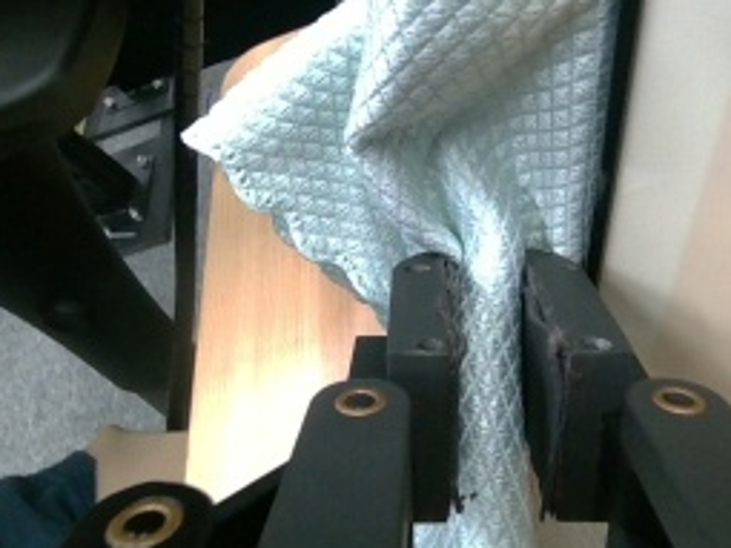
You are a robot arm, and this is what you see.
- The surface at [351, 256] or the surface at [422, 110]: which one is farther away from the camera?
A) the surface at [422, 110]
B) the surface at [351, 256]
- B) the surface at [351, 256]
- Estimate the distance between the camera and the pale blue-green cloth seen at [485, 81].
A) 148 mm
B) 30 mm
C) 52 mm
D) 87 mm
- D) 87 mm
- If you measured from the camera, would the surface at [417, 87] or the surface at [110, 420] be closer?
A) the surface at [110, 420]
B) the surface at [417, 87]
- B) the surface at [417, 87]
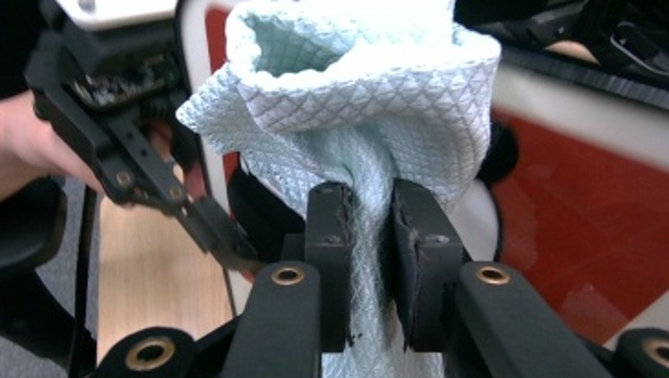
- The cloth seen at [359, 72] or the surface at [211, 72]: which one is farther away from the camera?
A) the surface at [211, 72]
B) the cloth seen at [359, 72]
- A) the surface at [211, 72]
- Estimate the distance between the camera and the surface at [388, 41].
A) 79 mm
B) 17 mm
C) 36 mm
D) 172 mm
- A) 79 mm
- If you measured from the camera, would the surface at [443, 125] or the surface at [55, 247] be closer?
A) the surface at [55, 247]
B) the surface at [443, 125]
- B) the surface at [443, 125]
